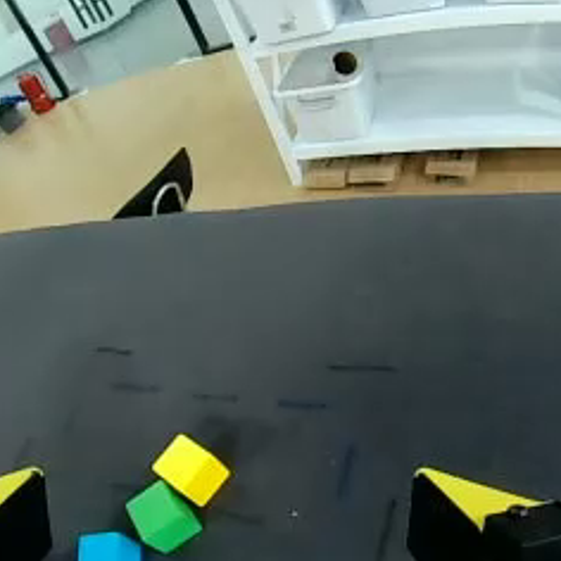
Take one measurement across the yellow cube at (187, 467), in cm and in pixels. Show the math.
Physical size: about 4.2 cm
Edge pixels: (165, 449), (217, 491)
Apparent size = sqrt((217 - 165)^2 + (491 - 449)^2) = 67 px
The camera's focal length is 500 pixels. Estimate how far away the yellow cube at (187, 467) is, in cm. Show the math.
Distance = focal length * physical size / apparent size = 500 * 4.2 / 67 = 31.3 cm
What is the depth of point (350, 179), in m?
1.67
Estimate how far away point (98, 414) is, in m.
0.39
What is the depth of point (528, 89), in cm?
145.0
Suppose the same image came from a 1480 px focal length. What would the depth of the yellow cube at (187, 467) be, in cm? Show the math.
Distance = focal length * physical size / apparent size = 1480 * 4.2 / 67 = 92.8 cm
